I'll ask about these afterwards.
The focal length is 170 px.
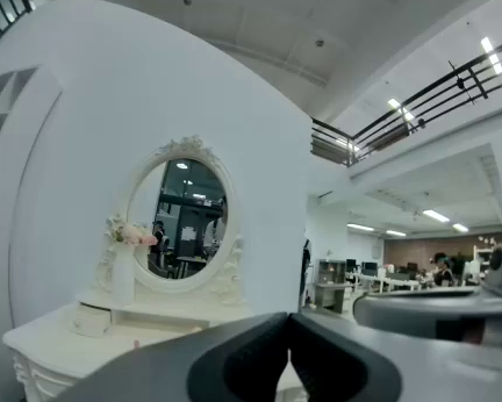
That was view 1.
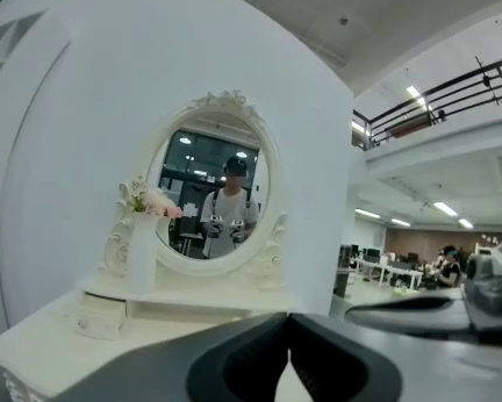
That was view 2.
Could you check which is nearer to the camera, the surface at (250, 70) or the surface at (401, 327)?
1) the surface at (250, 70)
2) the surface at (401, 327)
2) the surface at (401, 327)
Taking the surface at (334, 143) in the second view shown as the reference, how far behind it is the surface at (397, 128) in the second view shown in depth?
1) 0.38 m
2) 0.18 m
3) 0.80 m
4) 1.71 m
4) 1.71 m
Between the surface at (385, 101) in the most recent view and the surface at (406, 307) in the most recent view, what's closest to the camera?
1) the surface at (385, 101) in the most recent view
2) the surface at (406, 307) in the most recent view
2) the surface at (406, 307) in the most recent view
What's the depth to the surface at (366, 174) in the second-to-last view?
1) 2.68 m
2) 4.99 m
1) 2.68 m
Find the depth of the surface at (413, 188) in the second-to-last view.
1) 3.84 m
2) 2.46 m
2) 2.46 m
